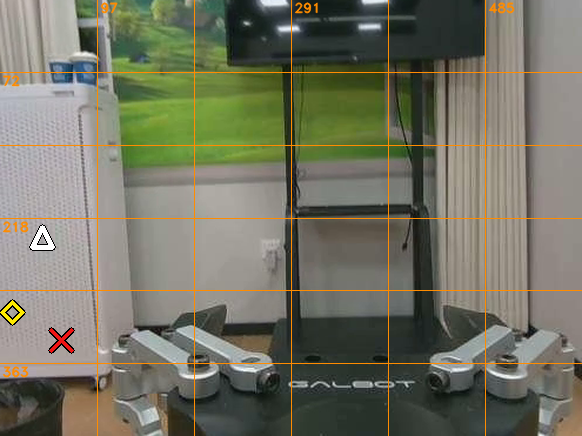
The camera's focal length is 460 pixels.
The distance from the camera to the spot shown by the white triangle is 5.2 feet.
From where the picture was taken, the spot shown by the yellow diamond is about 5.3 feet away.
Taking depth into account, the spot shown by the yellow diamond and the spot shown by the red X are 0.6 feet apart.
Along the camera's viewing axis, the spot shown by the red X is 5.3 feet out.
